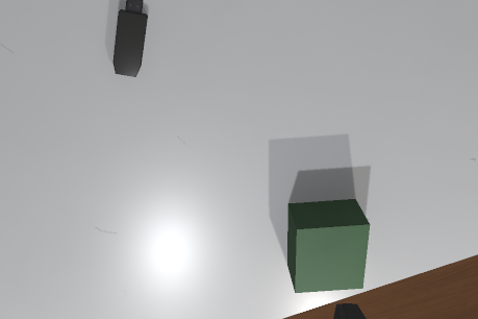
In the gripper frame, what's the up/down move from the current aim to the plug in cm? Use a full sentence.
For the arm to point straight at the plug, its up/down shift in the gripper's own frame is 2.8 cm up.
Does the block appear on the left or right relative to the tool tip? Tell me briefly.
The block is positioned to the gripper's right.
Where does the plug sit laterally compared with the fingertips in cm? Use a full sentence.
The off-center distance of the plug from the gripper centerline is 2.7 cm to the left.
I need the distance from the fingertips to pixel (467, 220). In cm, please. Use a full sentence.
The gap from the gripper tips to pixel (467, 220) is around 25.5 cm.
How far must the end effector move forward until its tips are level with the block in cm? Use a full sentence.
The fingertips would come level with the block after a forward move of 12.8 cm.
